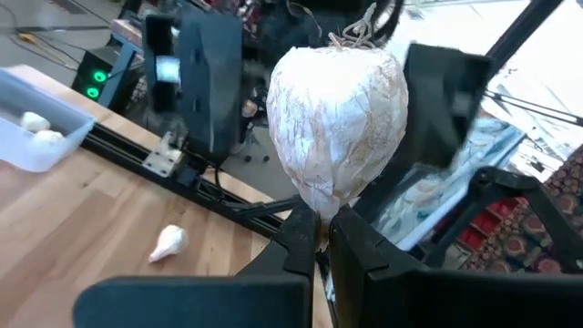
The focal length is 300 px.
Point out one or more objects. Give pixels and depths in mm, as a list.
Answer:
- white garlic (339, 128): 83 mm

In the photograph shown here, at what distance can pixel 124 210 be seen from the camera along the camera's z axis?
47.7cm

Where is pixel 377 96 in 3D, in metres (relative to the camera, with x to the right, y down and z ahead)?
(0.024, -0.020, 0.083)

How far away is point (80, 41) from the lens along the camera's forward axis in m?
2.88

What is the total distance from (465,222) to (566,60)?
3.59 metres

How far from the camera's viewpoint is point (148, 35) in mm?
151

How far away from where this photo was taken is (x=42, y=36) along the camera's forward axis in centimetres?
253.9

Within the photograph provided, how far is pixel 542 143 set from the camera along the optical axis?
10.511ft

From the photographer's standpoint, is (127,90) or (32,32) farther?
(32,32)

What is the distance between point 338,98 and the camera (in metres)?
0.08

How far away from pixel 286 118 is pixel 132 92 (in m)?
2.36

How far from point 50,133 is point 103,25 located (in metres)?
4.13

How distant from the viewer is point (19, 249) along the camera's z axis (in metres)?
0.34

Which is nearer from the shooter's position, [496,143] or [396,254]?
[396,254]

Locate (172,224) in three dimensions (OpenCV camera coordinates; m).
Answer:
(-0.212, 0.102, 0.517)

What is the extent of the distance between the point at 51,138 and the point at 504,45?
0.73 metres

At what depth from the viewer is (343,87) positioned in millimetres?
83

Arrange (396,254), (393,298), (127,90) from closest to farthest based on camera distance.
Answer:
1. (393,298)
2. (396,254)
3. (127,90)
